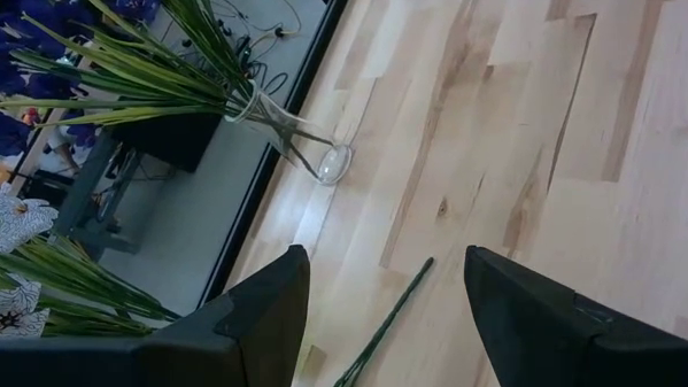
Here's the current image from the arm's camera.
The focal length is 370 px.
[request] Which is nearer to the camera, would you say: the spot at (169, 229) or the spot at (383, 82)? Reply in plain English.
[reply] Comparing the spot at (169, 229) with the spot at (383, 82), the nearer to the camera is the spot at (383, 82).
[request] Work out how far the spot at (275, 125) is from the camera's viewpoint. Reply in plain English.
[reply] The spot at (275, 125) appears at a camera distance of 38.2 cm.
[request] Compute the depth difference, the spot at (157, 268) minus the spot at (273, 107). Reply in plain English.
[reply] Behind the spot at (273, 107), at a greater camera distance, sits the spot at (157, 268), by 213.8 cm.
[request] Which of the spot at (542, 163) and the spot at (384, 168) is at the front, depth-wise? Reply in plain English.
[reply] Weighing the spot at (542, 163) against the spot at (384, 168) for camera distance, the nearer is the spot at (542, 163).
